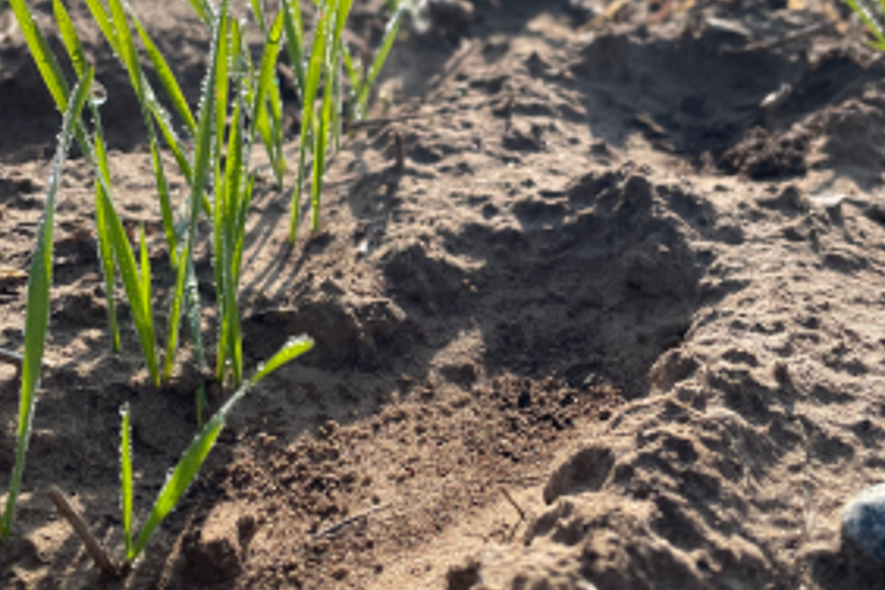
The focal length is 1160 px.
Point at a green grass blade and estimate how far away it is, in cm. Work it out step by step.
Position in the image: (42, 299)
Opposite edges: (4, 535), (89, 70)
Size in the image = sqrt((89 - 4)^2 + (535 - 70)^2) = 473 px
Actual size: about 9.9 cm
Distance = focal length * actual size / size in the image = 1160 * 9.9 / 473 = 24.3 cm
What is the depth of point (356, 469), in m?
0.310
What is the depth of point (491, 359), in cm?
35.2
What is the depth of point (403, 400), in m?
0.336
